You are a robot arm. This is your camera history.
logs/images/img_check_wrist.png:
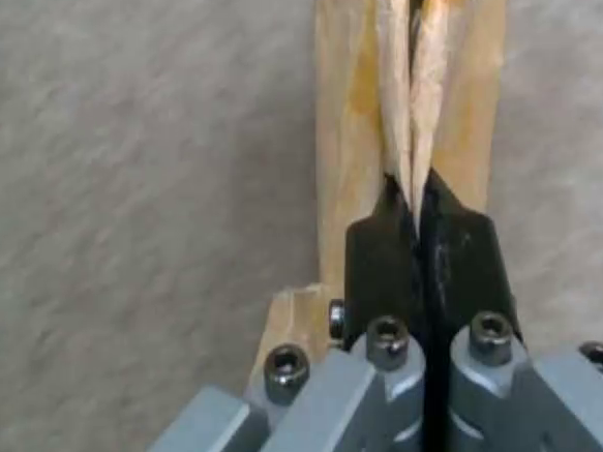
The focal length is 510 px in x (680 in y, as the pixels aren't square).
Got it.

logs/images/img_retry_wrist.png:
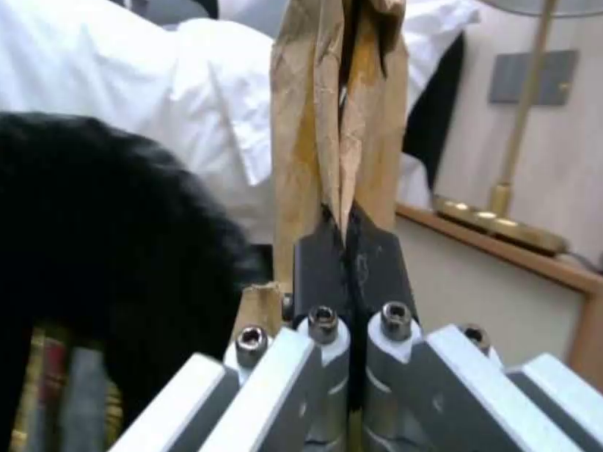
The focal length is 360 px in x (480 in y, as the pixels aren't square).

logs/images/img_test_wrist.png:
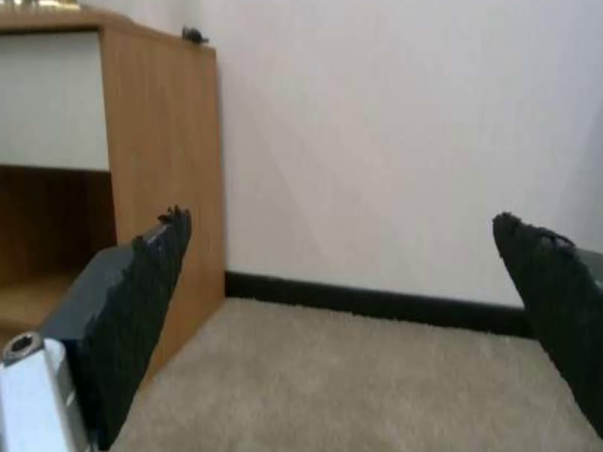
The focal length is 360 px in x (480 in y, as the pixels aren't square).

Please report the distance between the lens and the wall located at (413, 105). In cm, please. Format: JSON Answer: {"value_cm": 71.4}
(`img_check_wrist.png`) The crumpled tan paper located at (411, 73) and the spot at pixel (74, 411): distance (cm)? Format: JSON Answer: {"value_cm": 12.4}
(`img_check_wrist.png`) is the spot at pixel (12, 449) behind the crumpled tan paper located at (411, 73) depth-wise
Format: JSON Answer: {"value": true}
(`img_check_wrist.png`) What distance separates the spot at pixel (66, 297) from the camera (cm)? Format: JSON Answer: {"value_cm": 16.6}
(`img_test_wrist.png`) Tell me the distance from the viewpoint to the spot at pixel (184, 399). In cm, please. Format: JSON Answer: {"value_cm": 58.3}
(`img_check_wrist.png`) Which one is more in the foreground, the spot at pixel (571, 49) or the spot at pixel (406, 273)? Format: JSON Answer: {"value": "spot at pixel (406, 273)"}
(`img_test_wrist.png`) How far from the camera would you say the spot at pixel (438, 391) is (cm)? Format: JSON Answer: {"value_cm": 58.8}
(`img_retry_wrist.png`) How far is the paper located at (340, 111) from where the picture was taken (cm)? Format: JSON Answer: {"value_cm": 13.4}
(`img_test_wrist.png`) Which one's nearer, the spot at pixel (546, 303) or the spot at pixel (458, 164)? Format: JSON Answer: {"value": "spot at pixel (546, 303)"}
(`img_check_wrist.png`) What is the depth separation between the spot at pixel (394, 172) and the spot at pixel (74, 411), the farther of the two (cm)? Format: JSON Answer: {"value_cm": 3.5}
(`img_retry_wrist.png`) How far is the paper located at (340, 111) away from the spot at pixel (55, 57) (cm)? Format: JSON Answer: {"value_cm": 44.5}
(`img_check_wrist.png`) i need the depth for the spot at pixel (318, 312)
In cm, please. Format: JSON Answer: {"value_cm": 13.6}
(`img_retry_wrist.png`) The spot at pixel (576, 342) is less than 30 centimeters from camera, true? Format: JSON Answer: {"value": false}
